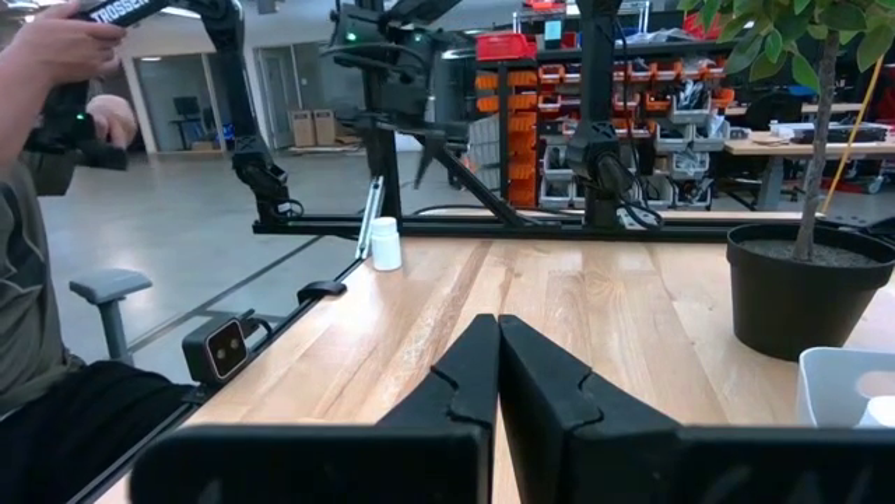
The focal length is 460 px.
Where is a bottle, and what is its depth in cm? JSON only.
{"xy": [383, 237], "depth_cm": 62.7}
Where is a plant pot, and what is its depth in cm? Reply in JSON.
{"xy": [800, 300], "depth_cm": 36.2}
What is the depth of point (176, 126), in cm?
460.6
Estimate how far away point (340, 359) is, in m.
0.436
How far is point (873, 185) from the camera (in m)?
3.409
